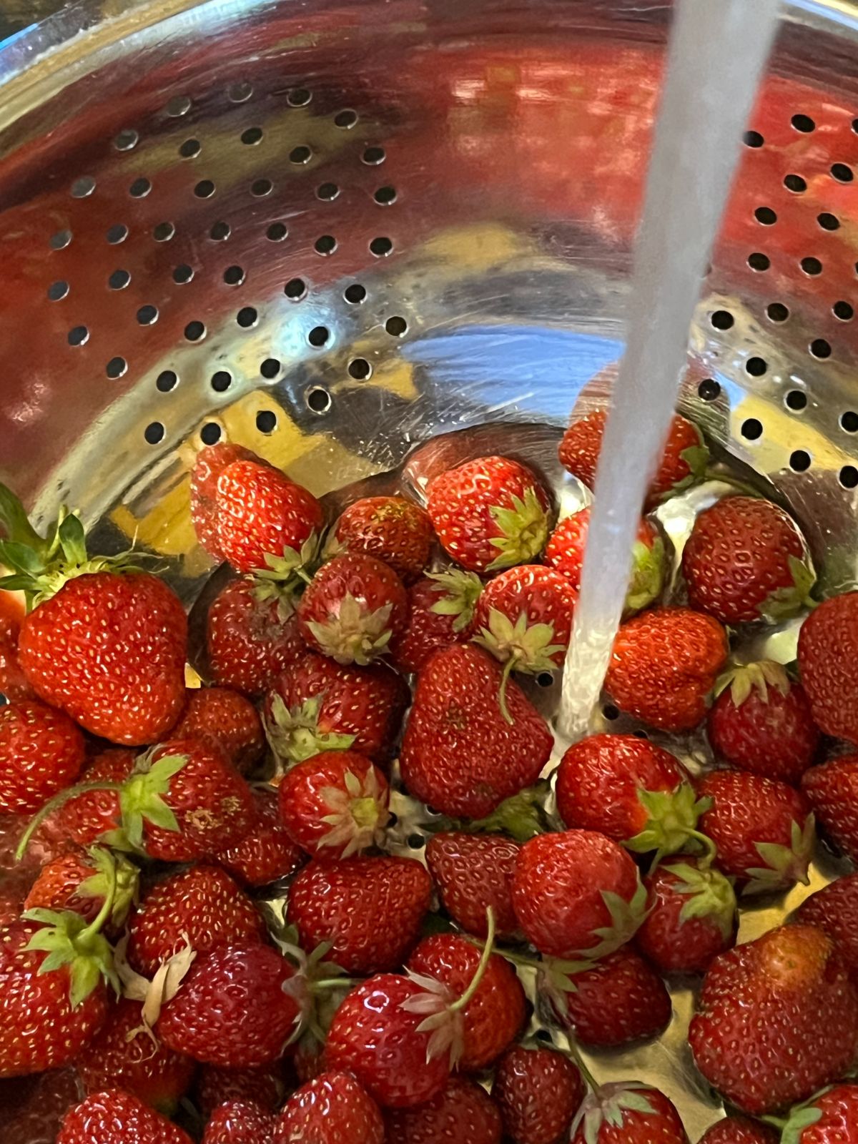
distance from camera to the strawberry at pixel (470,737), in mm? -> The depth is 351 mm.
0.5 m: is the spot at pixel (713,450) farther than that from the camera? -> No
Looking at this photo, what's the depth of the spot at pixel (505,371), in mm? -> It's roughly 420 mm from the lens.
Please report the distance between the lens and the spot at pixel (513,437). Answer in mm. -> Roughly 415 mm.
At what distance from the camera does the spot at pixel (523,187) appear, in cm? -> Depth: 40.2 cm.
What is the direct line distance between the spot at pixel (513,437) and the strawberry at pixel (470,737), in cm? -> Around 9.3 cm.
